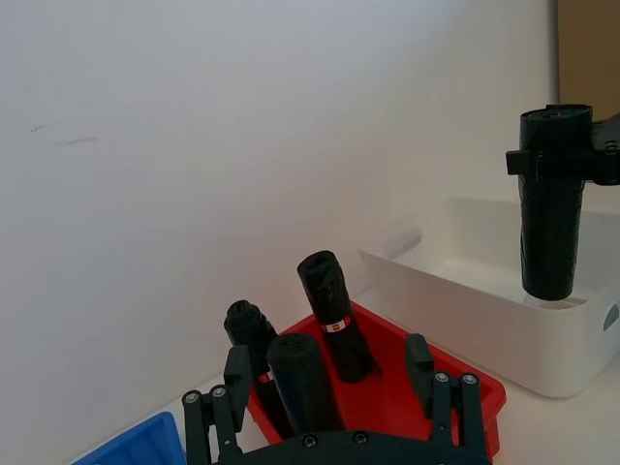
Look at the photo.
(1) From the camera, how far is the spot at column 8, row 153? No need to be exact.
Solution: 38 cm
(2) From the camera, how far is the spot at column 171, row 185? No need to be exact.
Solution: 46 cm
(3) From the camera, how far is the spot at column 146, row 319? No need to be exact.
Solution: 48 cm
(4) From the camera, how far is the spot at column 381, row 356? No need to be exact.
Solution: 45 cm
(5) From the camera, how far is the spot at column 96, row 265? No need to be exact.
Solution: 44 cm
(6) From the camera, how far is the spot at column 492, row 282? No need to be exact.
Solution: 55 cm
